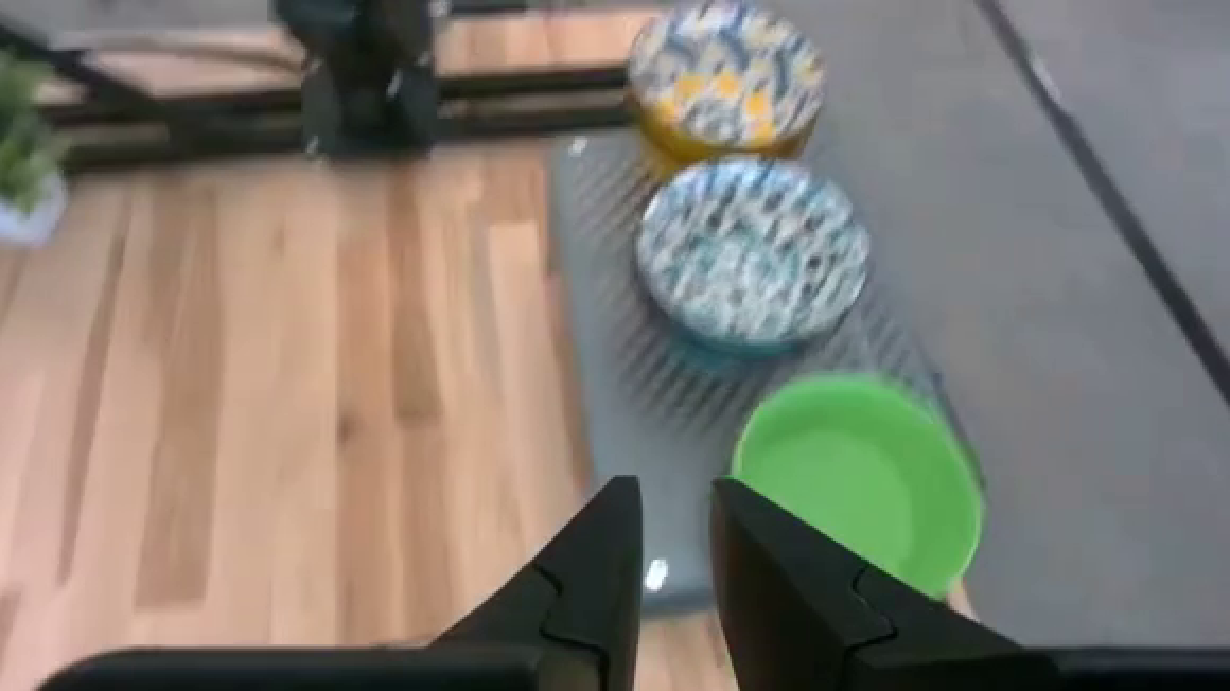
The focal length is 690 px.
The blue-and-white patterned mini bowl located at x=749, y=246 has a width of 4.9 inches.
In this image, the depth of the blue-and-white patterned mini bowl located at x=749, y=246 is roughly 15.0 inches.
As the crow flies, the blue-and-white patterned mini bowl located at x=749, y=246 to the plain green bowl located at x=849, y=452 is 5.1 inches.
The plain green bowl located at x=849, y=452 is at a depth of 15.3 inches.
